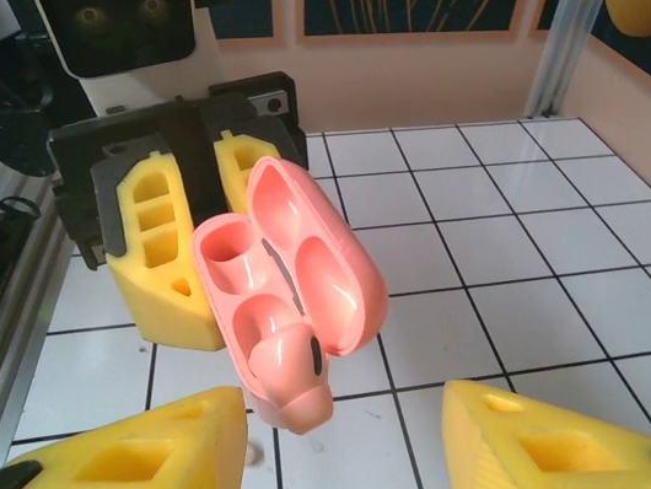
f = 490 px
The camera sees the case at (332, 262) at a depth of 113 mm.
In camera coordinates, the surface at (646, 54) has a depth of 599 mm.
Checking the surface at (20, 262) against the surface at (448, 172), the one with less depth is the surface at (20, 262).
Checking the surface at (281, 9) against the surface at (116, 398), the one with less depth is the surface at (116, 398).
Along the camera's viewing axis, the surface at (280, 372) is 98 mm out.
The actual distance between the surface at (75, 263) and the case at (332, 262) is close to 467 mm.
